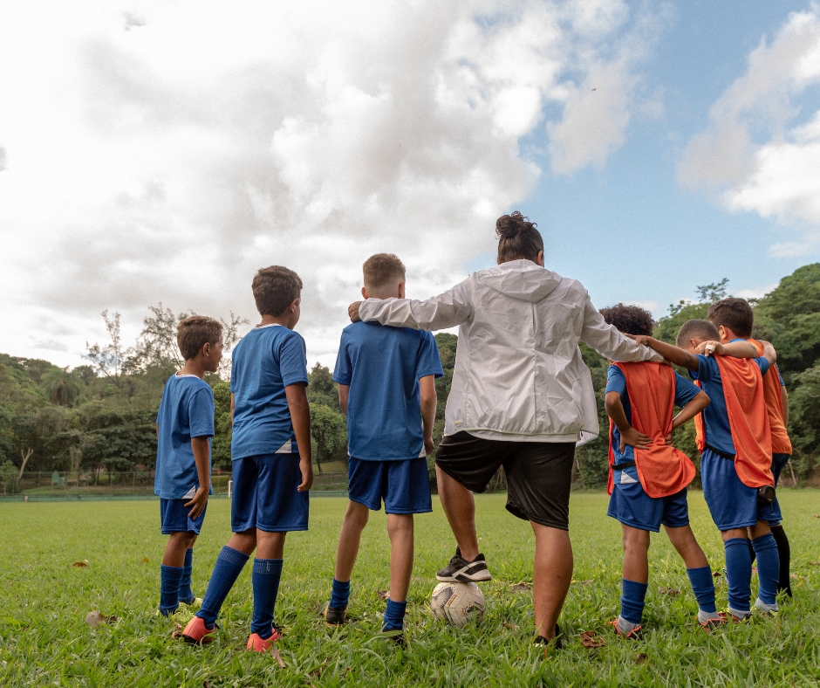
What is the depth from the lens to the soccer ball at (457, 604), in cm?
345.5
